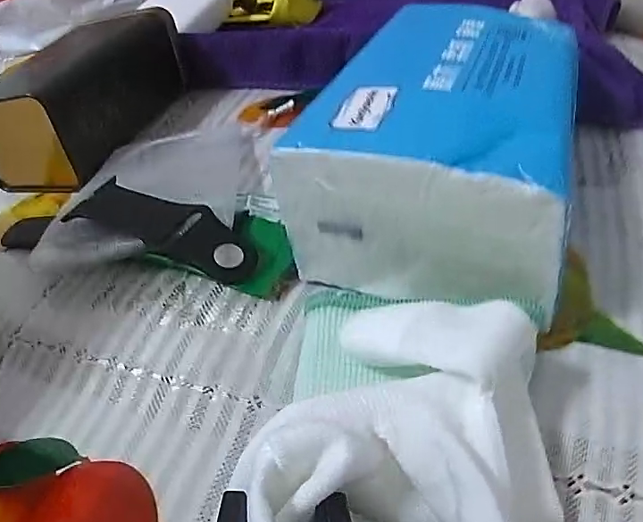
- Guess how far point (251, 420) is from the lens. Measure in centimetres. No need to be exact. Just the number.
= 15
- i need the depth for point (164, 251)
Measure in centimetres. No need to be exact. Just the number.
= 20
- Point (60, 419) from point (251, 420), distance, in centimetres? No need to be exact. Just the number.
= 7
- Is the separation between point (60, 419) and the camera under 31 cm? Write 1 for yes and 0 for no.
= 1
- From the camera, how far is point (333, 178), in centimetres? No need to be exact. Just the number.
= 16
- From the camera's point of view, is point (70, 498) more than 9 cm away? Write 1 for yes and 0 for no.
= 1
